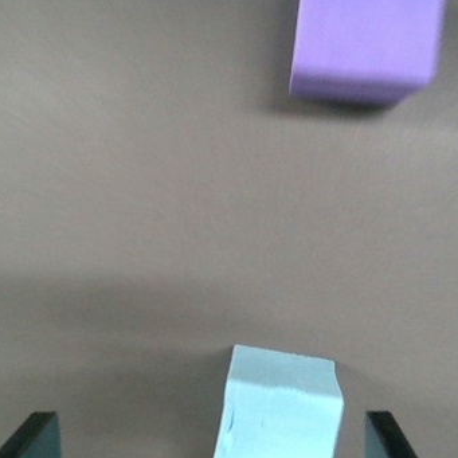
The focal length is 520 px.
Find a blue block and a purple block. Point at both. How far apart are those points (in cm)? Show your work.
Blue block: pixel (276, 445), depth ≈ 23.8 cm
Purple block: pixel (372, 11), depth ≈ 23.6 cm
Difference in the image plane ≈ 20.3 cm
Depth difference = 23.8 − 23.6 = 0.2 cm
Distance = √(difference in the image plane² + depth difference²) = √(20.3² + 0.2²) = 20.3 cm
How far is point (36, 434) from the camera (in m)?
0.135
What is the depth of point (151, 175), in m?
0.302
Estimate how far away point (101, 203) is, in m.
0.305
